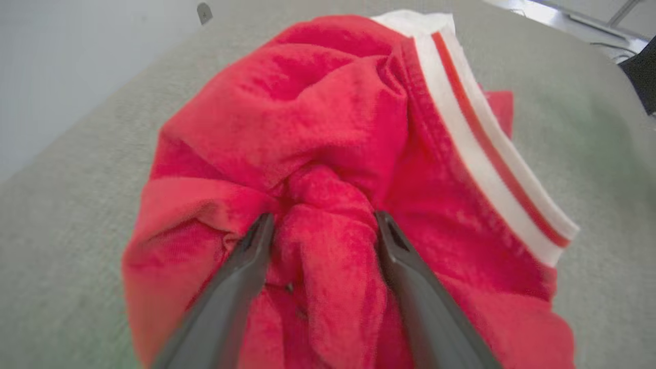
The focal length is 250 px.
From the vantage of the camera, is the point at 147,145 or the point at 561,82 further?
the point at 561,82

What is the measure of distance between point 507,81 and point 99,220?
1.106ft

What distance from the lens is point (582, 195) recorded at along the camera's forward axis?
0.168m

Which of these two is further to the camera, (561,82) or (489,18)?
(489,18)

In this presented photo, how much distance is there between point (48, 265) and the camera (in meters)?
0.129

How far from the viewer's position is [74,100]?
0.799 ft

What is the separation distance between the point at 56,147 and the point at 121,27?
16.2 cm

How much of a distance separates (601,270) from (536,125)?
0.115m

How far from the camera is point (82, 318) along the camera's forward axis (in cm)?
11.4

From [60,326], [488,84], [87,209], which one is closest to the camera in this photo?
[60,326]

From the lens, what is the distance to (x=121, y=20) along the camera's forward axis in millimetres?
254

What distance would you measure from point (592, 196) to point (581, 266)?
61 mm

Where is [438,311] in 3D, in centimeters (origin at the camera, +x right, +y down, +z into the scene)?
(2.8, 3.4, 6.3)

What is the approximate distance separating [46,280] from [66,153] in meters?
0.095

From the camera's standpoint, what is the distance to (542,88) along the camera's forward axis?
9.09 inches

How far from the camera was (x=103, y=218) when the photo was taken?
14.4 cm

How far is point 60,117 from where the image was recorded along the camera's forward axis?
23.8 centimetres

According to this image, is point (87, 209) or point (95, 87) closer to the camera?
point (87, 209)

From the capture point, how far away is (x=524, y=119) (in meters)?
0.202

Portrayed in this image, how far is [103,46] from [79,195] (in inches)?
7.46

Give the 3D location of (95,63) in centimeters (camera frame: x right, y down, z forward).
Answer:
(-23.8, -11.8, 24.8)

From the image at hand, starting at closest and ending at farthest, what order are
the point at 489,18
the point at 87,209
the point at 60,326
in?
the point at 60,326, the point at 87,209, the point at 489,18

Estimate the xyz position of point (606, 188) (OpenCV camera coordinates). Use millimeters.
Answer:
(206, 8, 175)
